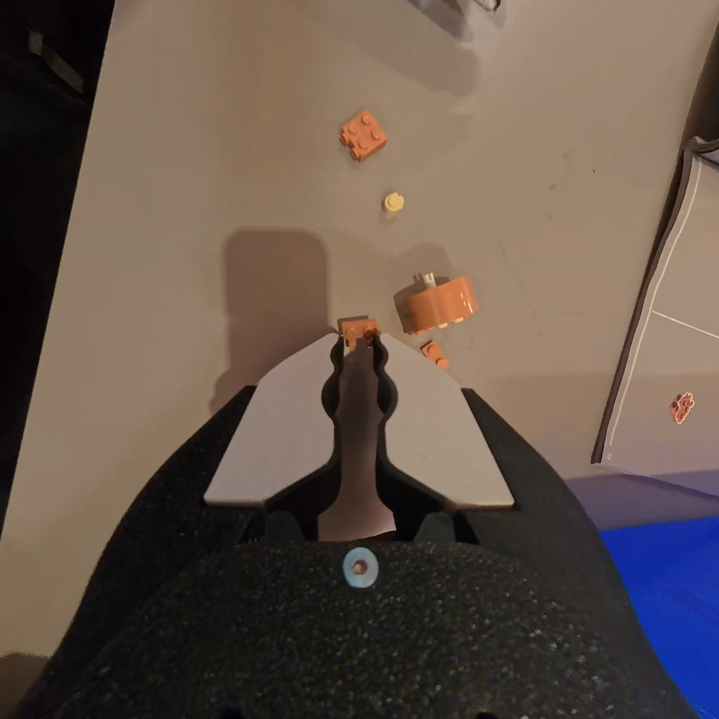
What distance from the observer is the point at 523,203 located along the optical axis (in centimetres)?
16.4

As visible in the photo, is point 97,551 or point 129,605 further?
point 97,551

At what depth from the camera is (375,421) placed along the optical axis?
0.16 m

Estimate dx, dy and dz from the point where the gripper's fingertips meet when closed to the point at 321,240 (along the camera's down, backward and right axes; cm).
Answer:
(-4.9, -0.6, -1.9)

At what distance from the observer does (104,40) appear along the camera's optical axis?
170mm

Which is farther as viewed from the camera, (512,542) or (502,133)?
(502,133)

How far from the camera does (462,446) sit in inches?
3.00

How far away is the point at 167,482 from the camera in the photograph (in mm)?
66

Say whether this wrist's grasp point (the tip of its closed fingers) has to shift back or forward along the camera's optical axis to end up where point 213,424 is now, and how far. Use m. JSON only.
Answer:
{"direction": "back", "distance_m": 0.063}

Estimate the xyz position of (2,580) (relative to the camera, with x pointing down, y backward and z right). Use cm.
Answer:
(9.9, -13.4, -15.9)

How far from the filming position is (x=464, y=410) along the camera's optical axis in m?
0.09

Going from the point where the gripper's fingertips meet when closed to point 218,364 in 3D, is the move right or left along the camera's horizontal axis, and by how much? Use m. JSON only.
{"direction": "left", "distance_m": 0.068}

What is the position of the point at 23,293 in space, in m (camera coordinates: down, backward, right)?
(-0.030, -0.139, -0.154)

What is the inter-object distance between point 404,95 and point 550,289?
12.7cm

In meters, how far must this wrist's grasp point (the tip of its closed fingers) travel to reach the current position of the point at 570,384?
0.13

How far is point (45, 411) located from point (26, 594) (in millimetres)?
83

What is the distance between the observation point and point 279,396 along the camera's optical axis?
0.09 meters

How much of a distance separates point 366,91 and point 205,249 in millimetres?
111

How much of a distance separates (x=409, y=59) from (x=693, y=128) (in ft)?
0.57

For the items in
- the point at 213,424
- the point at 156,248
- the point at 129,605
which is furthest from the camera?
the point at 156,248

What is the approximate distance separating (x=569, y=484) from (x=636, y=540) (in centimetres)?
4.3

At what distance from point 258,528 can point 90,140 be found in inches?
7.00

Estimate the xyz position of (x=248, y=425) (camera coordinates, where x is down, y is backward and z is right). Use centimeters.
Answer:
(1.8, -8.1, -3.0)

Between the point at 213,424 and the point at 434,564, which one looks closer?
the point at 434,564

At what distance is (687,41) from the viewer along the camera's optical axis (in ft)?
0.57

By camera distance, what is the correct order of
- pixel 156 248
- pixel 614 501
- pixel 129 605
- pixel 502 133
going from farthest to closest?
1. pixel 614 501
2. pixel 502 133
3. pixel 156 248
4. pixel 129 605

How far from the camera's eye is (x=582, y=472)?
0.583 ft
